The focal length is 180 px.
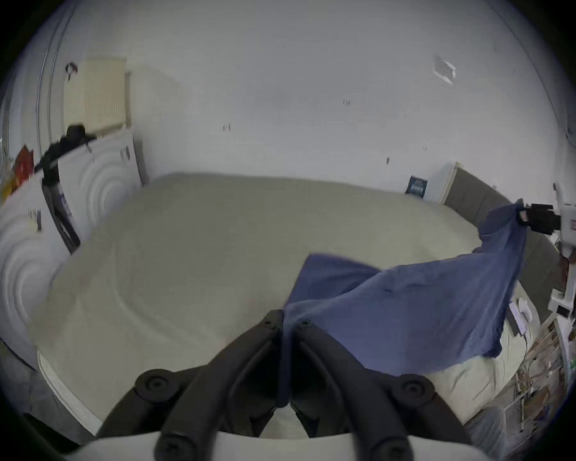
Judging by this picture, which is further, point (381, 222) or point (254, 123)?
point (254, 123)

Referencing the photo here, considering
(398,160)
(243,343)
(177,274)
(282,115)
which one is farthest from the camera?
(398,160)

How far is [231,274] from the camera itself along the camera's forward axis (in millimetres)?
401

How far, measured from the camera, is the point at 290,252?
48.1cm

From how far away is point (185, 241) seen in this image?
1.569ft

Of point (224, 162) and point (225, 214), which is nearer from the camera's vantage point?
point (225, 214)

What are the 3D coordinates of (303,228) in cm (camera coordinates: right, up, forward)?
(4.9, 0.7, 58.3)

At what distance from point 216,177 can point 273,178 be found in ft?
1.06

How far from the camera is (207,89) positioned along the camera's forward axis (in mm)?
744

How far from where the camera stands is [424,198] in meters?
1.12

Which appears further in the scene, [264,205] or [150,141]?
[150,141]

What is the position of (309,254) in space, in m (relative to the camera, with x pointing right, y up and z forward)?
(0.058, -0.065, 0.482)

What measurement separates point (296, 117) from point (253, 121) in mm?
232

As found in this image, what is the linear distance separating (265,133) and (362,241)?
768 mm

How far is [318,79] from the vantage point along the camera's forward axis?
738 mm

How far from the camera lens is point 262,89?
30.38 inches

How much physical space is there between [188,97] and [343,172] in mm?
1030

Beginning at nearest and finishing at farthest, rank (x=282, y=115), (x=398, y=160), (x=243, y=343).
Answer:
(x=243, y=343) < (x=282, y=115) < (x=398, y=160)

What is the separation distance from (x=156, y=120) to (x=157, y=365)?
4.098 ft

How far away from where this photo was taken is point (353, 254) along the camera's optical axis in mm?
497

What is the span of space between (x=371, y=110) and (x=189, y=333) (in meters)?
1.23

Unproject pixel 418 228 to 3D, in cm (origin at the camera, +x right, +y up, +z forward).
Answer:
(58.6, 1.6, 67.6)

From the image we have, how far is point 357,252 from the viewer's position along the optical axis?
0.51 meters
